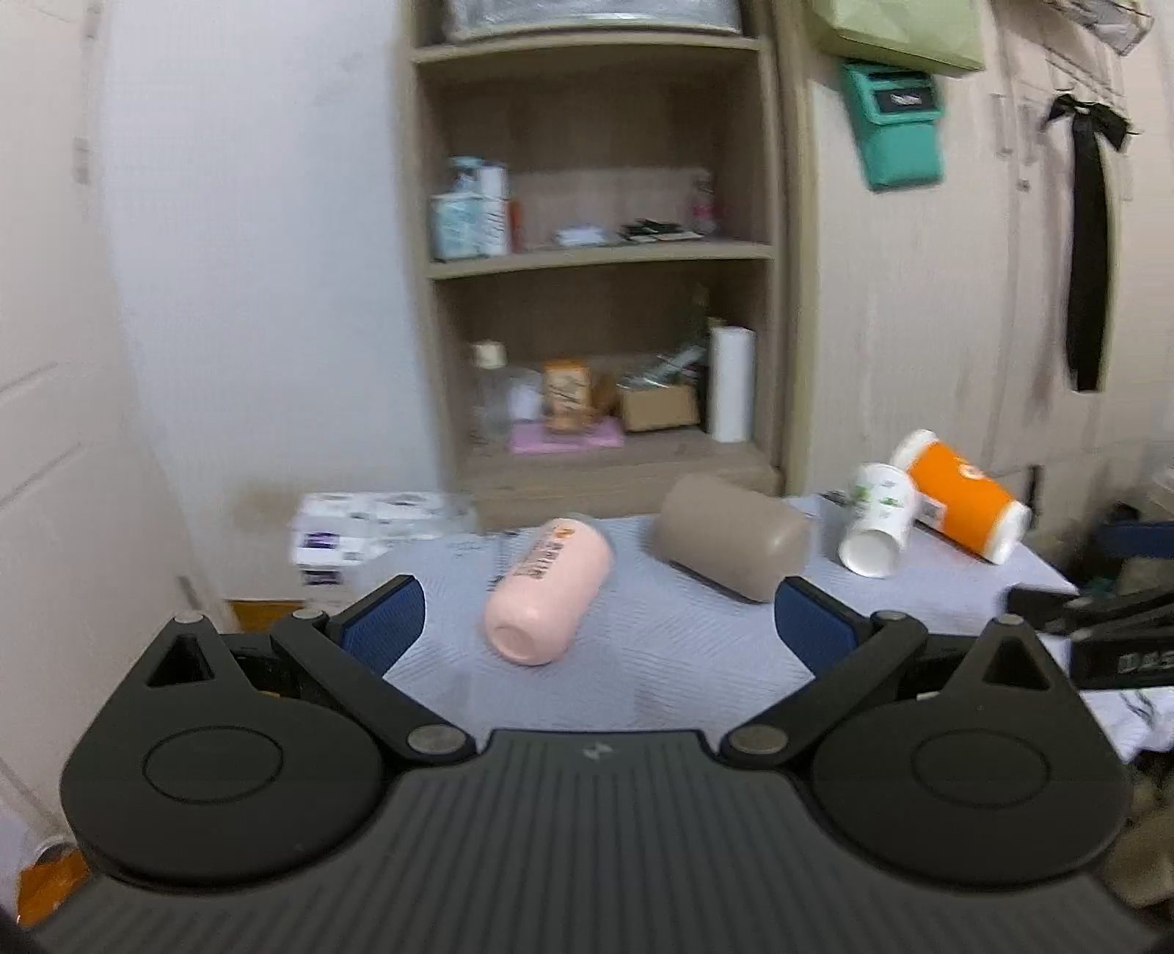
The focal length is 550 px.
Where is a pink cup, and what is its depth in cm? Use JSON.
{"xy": [547, 591], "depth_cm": 34.0}
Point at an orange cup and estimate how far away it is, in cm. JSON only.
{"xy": [962, 500], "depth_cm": 40.7}
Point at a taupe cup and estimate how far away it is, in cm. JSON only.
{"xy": [727, 544], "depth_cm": 37.9}
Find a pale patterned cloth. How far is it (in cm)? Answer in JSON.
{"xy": [661, 654], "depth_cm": 35.2}
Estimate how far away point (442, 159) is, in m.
0.730
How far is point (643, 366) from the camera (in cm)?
101.9
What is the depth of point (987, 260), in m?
0.631
